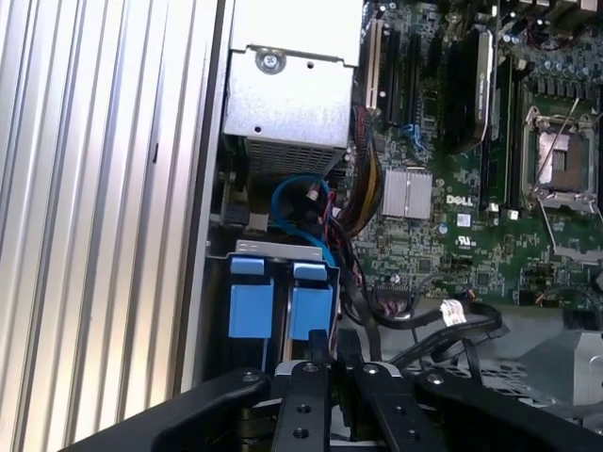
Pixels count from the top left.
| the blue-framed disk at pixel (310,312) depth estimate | 0.189 m |
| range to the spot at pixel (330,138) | 0.187 m |
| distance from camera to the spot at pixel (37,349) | 0.316 m |
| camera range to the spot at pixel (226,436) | 0.101 m |
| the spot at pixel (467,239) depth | 0.343 m |
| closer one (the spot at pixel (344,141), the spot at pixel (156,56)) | the spot at pixel (344,141) |
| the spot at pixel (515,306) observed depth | 0.353 m |
